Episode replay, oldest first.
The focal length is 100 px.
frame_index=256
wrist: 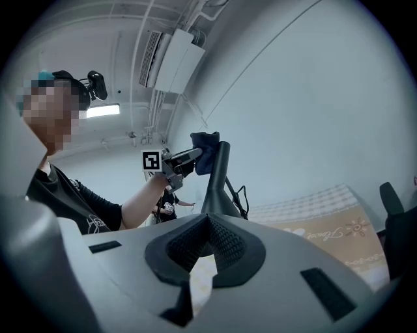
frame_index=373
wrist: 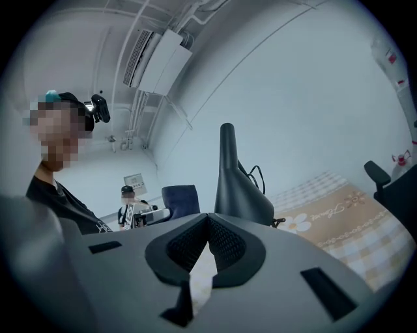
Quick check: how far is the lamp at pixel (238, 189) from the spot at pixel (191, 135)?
About 148.7 centimeters.
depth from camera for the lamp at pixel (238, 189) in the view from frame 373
17.5 centimeters from the camera.
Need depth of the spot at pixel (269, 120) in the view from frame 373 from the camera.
Somewhere near 78.3 centimeters.
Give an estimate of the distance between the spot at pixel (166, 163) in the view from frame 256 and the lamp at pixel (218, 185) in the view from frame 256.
My estimate is 16.8 centimeters.
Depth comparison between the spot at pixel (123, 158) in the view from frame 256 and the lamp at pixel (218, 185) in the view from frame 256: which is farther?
The spot at pixel (123, 158) in the view from frame 256 is deeper.
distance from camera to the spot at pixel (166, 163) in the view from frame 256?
28.5 centimeters from the camera.
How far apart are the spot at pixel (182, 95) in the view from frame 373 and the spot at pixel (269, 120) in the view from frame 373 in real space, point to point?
Looks like 153.1 centimeters.
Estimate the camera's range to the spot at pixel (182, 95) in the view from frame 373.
The depth is 153.5 centimeters.
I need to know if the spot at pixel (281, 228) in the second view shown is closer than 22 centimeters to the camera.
Nope.
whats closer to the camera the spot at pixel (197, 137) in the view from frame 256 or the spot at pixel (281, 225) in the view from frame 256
The spot at pixel (197, 137) in the view from frame 256 sits closer.
